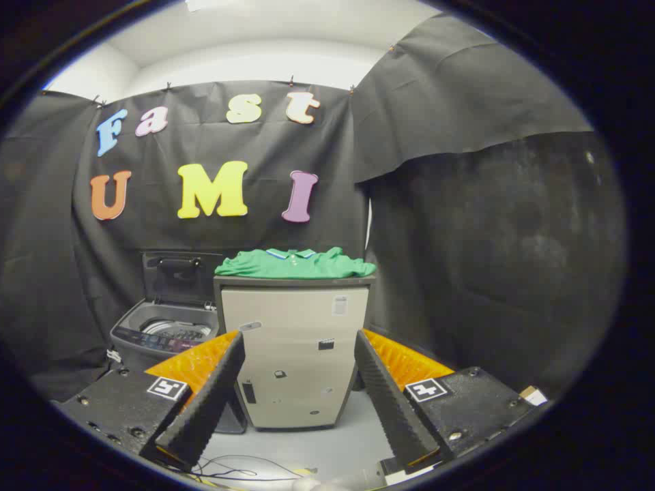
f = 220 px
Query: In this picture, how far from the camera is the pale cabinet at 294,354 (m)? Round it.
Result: About 0.52 metres.
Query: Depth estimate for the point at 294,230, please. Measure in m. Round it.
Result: About 1.10 metres.
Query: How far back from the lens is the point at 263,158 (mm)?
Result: About 987 millimetres.
